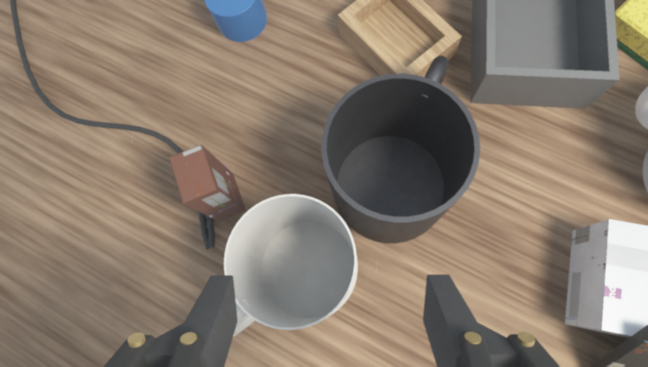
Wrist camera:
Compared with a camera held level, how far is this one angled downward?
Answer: About 75°.
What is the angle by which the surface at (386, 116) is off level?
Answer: About 90°.
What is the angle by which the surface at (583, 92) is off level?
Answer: About 90°.
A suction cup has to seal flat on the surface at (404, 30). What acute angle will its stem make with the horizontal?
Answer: About 90°.
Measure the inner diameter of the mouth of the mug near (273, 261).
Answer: About 0.07 m.
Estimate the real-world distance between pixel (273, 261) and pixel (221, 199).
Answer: About 0.06 m.
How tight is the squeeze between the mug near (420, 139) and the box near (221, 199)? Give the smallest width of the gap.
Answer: About 0.07 m.
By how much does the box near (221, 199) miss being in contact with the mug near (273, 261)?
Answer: About 0.03 m.
